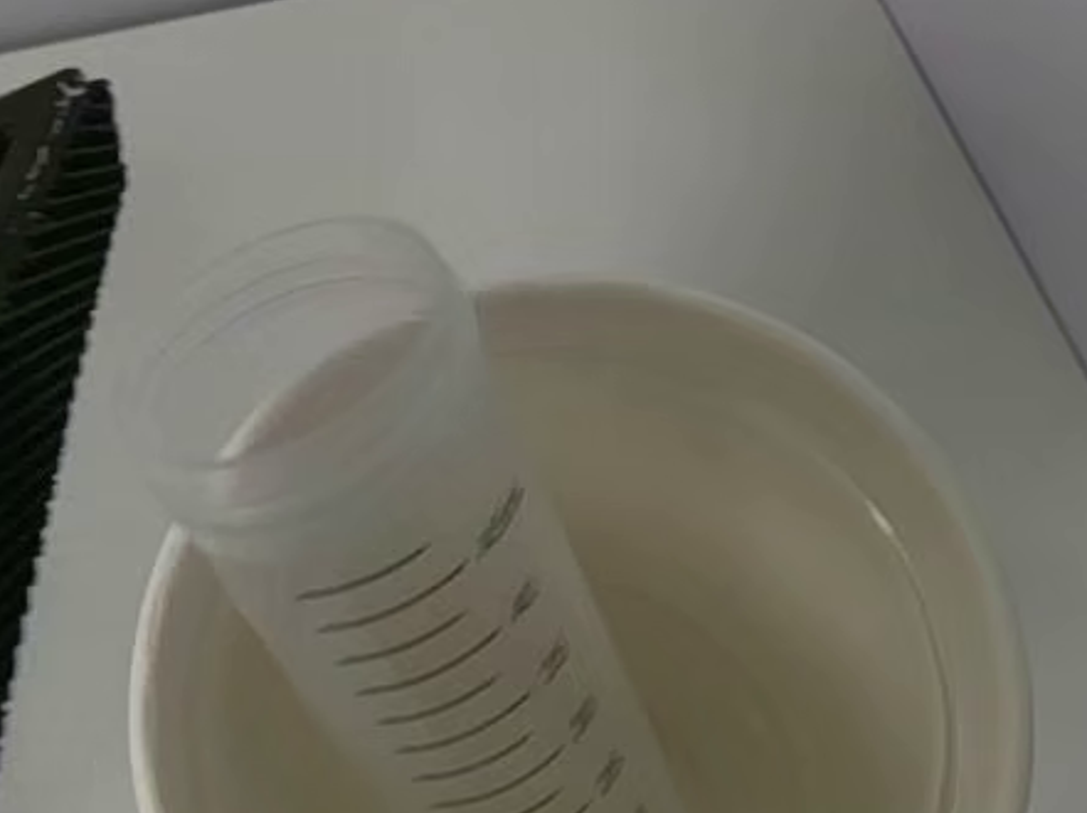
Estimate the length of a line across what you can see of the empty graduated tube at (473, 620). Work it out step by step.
Physical size ~ 2.8 cm
Endpoints: (295, 693), (581, 576)
Size in pixels = sqrt((581 - 295)**2 + (693 - 576)**2) = 309 px
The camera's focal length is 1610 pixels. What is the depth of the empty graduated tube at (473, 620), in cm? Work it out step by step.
Distance = focal length * physical size / size in pixels = 1610 * 2.8 / 309 = 14.6 cm
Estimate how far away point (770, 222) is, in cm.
28.0
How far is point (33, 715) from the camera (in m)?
0.23
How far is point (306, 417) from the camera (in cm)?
14.9
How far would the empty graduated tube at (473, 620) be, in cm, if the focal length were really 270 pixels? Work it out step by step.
Distance = focal length * physical size / size in pixels = 270 * 2.8 / 309 = 2.4 cm
